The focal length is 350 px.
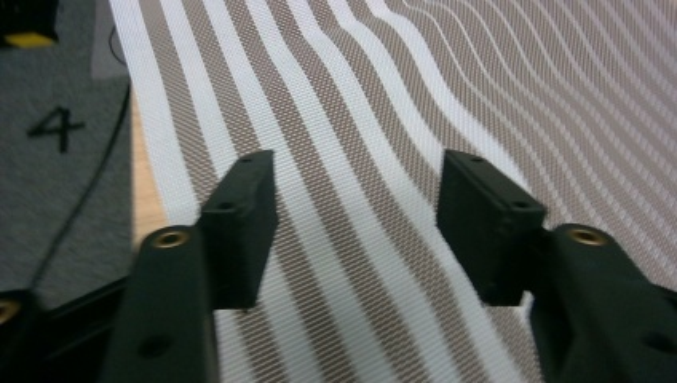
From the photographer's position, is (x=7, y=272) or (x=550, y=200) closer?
(x=550, y=200)

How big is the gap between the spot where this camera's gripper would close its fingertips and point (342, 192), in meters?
0.061

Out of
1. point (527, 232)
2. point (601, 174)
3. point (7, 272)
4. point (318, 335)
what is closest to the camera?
point (527, 232)

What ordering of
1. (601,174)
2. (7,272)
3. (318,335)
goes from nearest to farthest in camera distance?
(318,335) < (601,174) < (7,272)

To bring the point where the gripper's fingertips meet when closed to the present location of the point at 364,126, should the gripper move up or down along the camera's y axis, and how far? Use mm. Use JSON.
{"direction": "up", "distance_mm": 30}

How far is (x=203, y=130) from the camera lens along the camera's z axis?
6.88 inches

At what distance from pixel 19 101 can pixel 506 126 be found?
1.371m

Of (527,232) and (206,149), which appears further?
(206,149)

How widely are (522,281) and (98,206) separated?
1.090 metres

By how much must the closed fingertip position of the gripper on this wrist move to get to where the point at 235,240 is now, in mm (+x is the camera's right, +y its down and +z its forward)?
(-28, 16, -28)

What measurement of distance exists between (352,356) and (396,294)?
0.032m

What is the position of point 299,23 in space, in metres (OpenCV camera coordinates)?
(-0.024, -0.102, 0.209)

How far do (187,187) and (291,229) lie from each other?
0.173 ft

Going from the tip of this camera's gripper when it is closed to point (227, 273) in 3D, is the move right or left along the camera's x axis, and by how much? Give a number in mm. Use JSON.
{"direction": "left", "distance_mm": 31}

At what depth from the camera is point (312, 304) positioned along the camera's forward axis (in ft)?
0.487

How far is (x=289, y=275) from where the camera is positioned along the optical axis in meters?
0.152

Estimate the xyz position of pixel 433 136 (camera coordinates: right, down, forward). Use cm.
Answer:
(5.0, -2.9, 18.4)

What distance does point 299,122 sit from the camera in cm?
18.1

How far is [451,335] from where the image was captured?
5.75 inches

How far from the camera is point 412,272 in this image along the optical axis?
0.156 metres

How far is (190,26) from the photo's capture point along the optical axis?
20.1 cm

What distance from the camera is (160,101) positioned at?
179 millimetres

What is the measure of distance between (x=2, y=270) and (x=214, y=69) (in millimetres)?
1038

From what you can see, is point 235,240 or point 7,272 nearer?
point 235,240

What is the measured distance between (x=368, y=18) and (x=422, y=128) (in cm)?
8.3

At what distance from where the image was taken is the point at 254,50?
0.198m

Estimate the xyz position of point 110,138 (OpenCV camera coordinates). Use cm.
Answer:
(-66.7, -15.7, 100.7)
